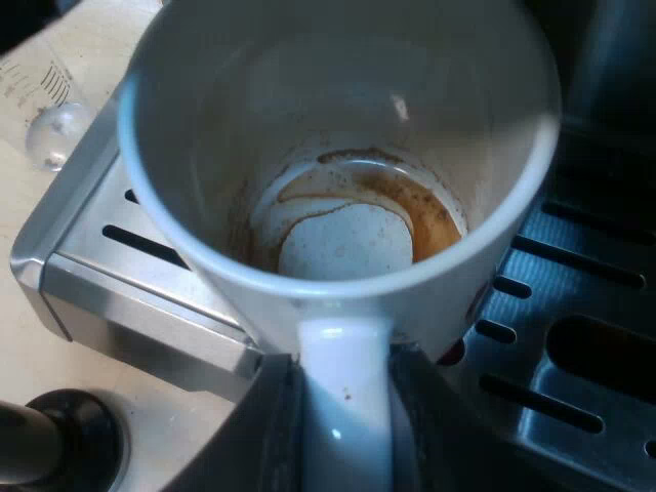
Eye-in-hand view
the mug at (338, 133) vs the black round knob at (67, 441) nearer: the mug
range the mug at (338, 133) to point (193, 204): 0.054 meters
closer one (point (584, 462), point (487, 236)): point (487, 236)
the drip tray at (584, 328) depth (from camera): 0.197 meters
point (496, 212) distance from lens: 0.108 meters
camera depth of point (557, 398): 0.188 meters
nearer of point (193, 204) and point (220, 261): point (220, 261)
